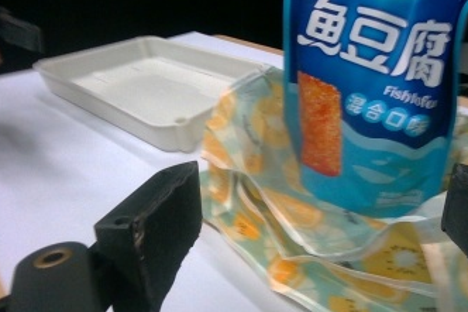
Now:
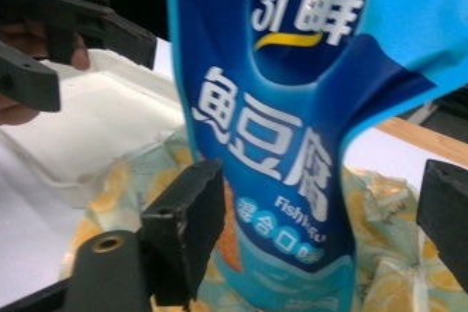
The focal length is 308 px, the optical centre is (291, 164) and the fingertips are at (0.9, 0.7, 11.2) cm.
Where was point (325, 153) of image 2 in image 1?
[443, 25]
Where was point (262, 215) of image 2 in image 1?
[372, 104]
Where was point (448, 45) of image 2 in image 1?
out of view
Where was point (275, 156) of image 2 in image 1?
[384, 53]
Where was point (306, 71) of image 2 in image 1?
out of view
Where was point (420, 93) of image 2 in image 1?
out of view
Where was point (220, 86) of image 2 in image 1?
[327, 12]
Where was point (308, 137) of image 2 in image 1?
[415, 31]
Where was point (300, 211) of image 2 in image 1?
[408, 92]
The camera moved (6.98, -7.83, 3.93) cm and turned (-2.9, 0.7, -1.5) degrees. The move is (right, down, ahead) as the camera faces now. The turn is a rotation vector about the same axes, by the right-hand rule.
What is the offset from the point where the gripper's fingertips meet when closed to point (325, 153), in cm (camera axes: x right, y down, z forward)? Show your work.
In image 1: (443, 25)
Lens distortion: small
Without the rotation = (443, 25) rotated by (2.9, -0.7, 1.5) degrees = (446, 11)
Shift in y = 11 - 153 = -142 px
Pixels from centre = 11 - 164 = -153 px
Depth = (focal length * move down - pixels from centre * move ahead) / shift = (308 * (-7.83) - (-153) * 3.93) / (-142) = (-2411.64 - (-601.29)) / (-142) = -1810.35 / (-142) = 12.7 cm
Right of the camera = (x - centre x) * depth / focal length = (325 - 291) * 12.7 / 308 = 1.4 cm
Down from the camera = (y - centre y) * depth / focal length = (153 - 164) * 12.7 / 308 = -0.5 cm
From the fingertips = (right, down, depth) - fingertips = (1.4, -0.5, 12.7) - (0.9, 0.7, 11.2) = (0.5, -1.2, 1.5) cm
Between the fingers? no
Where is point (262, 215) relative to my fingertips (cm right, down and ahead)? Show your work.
In image 1: (372, 104)
Lens distortion: small
Without the rotation = (372, 104) rotated by (2.9, -0.7, 1.5) degrees = (371, 90)
Shift in y = 90 - 215 = -125 px
Pixels from centre = 90 - 164 = -74 px
Depth = (focal length * move down - pixels from centre * move ahead) / shift = (308 * (-7.83) - (-74) * 3.93) / (-125) = (-2411.64 - (-290.82)) / (-125) = -2120.82 / (-125) = 17.0 cm
Right of the camera = (x - centre x) * depth / focal length = (262 - 291) * 17.0 / 308 = -1.6 cm
Down from the camera = (y - centre y) * depth / focal length = (215 - 164) * 17.0 / 308 = 2.8 cm
From the fingertips = (right, down, depth) - fingertips = (-1.6, 2.8, 17.0) - (0.9, 0.7, 11.2) = (-2.5, 2.1, 5.8) cm
Between the fingers? no
